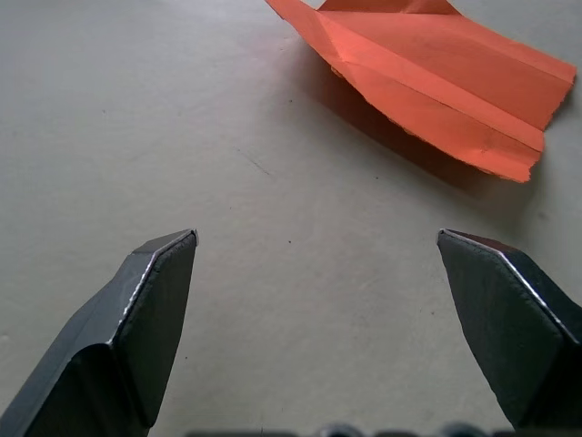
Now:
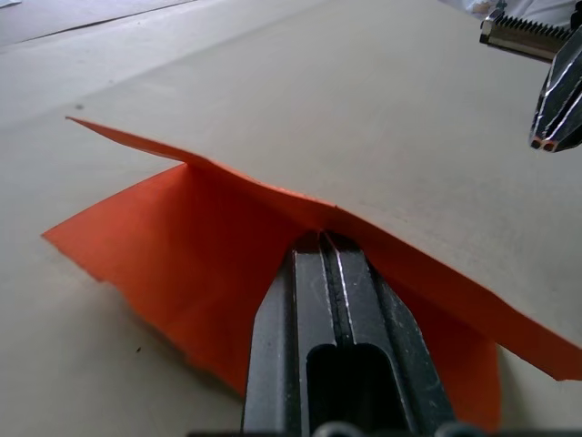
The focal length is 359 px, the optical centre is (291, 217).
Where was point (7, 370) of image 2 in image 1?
[221, 103]
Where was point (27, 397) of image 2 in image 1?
[233, 115]
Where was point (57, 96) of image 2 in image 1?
out of view
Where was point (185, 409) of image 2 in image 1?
[312, 132]
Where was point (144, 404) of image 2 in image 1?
[290, 127]
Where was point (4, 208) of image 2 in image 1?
[205, 34]
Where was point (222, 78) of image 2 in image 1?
out of view
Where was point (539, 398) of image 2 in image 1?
[562, 177]
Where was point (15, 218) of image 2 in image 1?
[211, 39]
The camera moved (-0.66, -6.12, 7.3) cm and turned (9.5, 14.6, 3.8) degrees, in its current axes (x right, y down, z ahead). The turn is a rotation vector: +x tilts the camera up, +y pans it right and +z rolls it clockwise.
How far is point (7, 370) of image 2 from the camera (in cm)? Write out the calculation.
In image 1: (221, 103)
Lens distortion: too large to triangulate
Estimated depth ≈ 8.9 cm
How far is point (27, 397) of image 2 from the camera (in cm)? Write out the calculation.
In image 1: (233, 115)
Lens distortion: small
Corrected for the turn = (233, 115) rotated by (-9.5, -14.6, -3.8) degrees = (131, 179)
Disparity in y = 179 − 397 = -218 px
Pixels from centre = 179 − 217 = -38 px
Depth = (focal length × move down − pixels from centre × move ahead) ÷ disparity = (359 × (-6.12) − (-38) × 7.3) ÷ (-218) = (-2197.08 − (-277.4)) ÷ (-218) = -1919.68 ÷ (-218) = 8.8 cm
